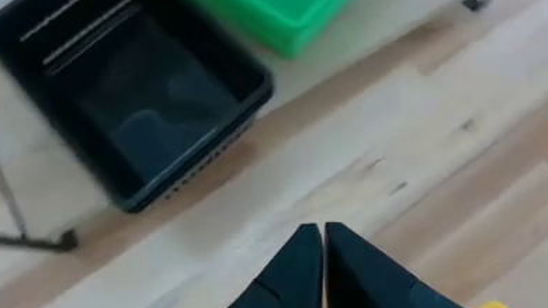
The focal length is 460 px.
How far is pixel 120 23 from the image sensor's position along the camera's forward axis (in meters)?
0.34

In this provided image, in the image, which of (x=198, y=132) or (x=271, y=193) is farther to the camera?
(x=271, y=193)

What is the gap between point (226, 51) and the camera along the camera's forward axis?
28.2 centimetres

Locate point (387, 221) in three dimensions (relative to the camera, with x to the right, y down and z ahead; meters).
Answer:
(0.085, 0.051, 0.341)

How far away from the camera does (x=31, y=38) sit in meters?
0.31

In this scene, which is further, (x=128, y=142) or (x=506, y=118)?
(x=506, y=118)

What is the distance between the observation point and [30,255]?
1.122ft

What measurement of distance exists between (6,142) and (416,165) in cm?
30.6

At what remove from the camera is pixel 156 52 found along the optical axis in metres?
0.33

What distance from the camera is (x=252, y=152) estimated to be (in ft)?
1.19

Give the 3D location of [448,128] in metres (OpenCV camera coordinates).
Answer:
(0.141, -0.020, 0.365)

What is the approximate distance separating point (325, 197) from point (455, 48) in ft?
0.57

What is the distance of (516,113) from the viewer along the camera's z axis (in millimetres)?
368

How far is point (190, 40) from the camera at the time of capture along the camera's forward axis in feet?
1.02

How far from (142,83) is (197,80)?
0.133 feet

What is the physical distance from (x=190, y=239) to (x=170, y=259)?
0.066 feet

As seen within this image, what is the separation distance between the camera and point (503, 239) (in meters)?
0.33

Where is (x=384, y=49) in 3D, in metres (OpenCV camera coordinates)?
(0.095, -0.089, 0.391)

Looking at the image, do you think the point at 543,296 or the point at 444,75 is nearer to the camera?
the point at 543,296

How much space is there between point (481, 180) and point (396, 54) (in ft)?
0.41

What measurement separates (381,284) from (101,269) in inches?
12.15
